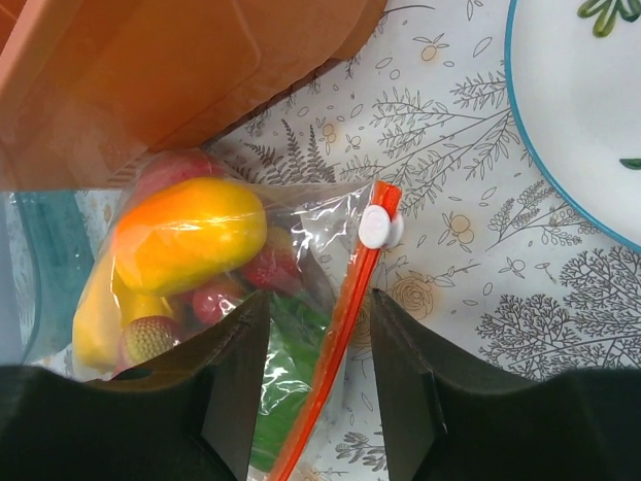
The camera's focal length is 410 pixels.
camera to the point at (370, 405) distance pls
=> 25.9 cm
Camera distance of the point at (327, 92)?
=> 27.1 cm
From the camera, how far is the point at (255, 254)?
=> 20.7 cm
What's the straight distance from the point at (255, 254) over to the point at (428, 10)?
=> 16.5 cm
